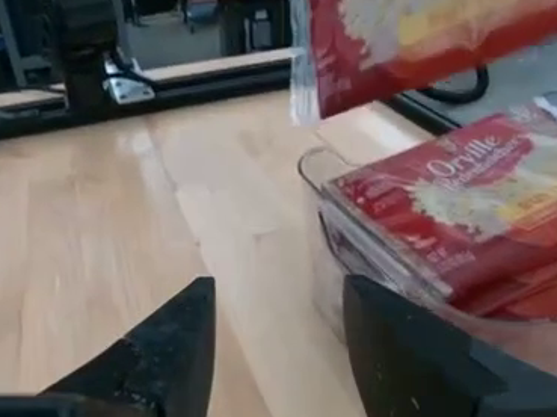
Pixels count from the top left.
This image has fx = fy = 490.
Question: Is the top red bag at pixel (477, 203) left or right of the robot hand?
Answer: right

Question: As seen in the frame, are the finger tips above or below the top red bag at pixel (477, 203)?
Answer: below

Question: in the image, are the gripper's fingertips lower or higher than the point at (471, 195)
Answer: lower

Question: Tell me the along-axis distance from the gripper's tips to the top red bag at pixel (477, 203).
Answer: 13.4cm

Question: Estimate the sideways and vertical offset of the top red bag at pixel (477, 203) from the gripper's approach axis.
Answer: 11.4cm right; 2.6cm down

